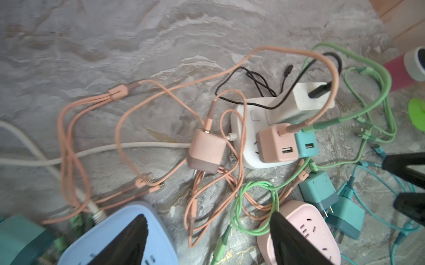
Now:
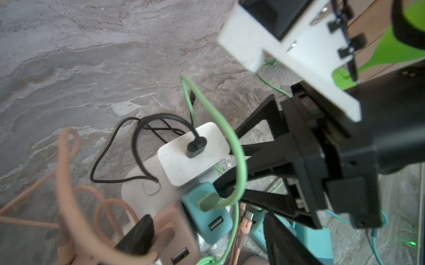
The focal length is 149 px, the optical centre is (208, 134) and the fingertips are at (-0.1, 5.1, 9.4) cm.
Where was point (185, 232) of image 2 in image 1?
[293, 139]
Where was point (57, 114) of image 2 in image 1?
[198, 45]
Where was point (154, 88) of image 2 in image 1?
[261, 53]
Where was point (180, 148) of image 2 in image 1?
[306, 89]
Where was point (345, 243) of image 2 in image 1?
[369, 236]
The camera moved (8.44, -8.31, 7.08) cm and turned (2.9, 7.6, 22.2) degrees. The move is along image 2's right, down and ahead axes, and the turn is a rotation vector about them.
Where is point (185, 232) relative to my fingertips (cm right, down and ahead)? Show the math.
Same point in image 1: (293, 139)
Lens distortion: small
With the camera's turn undone = (293, 139) rotated by (-2.9, -7.6, -22.2) degrees = (266, 119)
Disparity in y = 119 - 232 = -113 px
Pixels from centre = 119 - 134 = -15 px
Depth = (focal length * move down - pixels from centre * move ahead) / disparity = (149 * (-8.31) - (-15) * 7.08) / (-113) = (-1238.19 - (-106.2)) / (-113) = -1131.99 / (-113) = 10.0 cm
Right of the camera ≈ -1.6 cm
Down from the camera ≈ 6.1 cm
Offset = (right, down, depth) - fingertips = (-1.6, 6.1, 10.0) - (-0.1, 5.1, 9.4) = (-1.5, 1.0, 0.6) cm
Between the fingers? maybe
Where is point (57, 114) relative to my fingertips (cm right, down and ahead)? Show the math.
Same point in image 1: (198, 45)
Lens distortion: small
With the camera's turn undone = (198, 45) rotated by (-2.9, -7.6, -22.2) degrees = (147, 66)
Disparity in x = 147 - 57 = 90 px
Pixels from centre = 147 - 208 = -61 px
Depth = (focal length * move right - pixels from centre * move ahead) / disparity = (149 * 8.44 - (-61) * 7.08) / 90 = (1257.56 - (-431.88)) / 90 = 1689.44 / 90 = 18.8 cm
Right of the camera = (x - centre x) * depth / focal length = (57 - 208) * 18.8 / 149 = -19.1 cm
Down from the camera = (y - centre y) * depth / focal length = (114 - 134) * 18.8 / 149 = -2.5 cm
Offset = (right, down, depth) - fingertips = (-19.1, -2.5, 18.8) - (-0.1, 5.1, 9.4) = (-19.0, -7.6, 9.4) cm
Between the fingers? no
